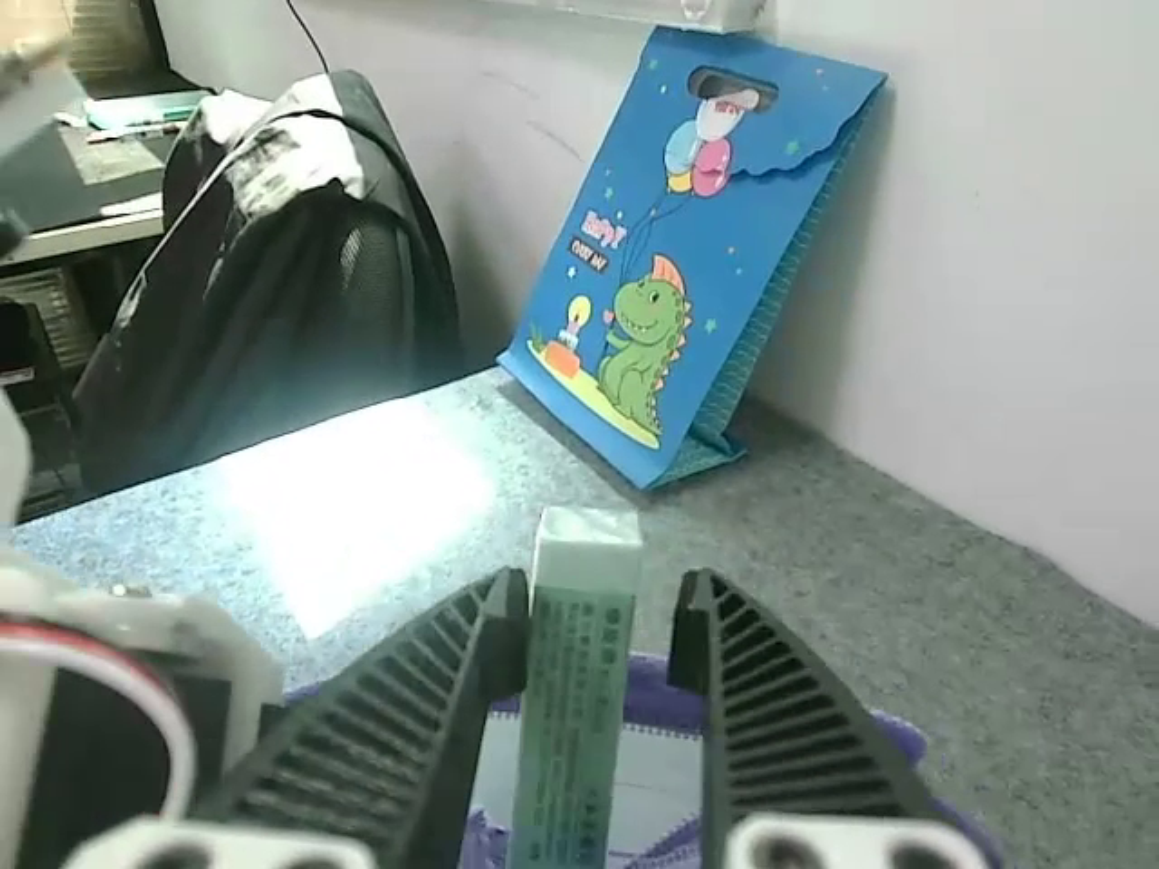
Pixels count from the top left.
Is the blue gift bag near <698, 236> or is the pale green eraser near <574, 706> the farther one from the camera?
The blue gift bag.
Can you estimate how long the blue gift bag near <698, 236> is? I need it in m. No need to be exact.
About 0.28 metres.
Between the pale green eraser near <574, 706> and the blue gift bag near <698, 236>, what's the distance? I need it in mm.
About 423 millimetres.
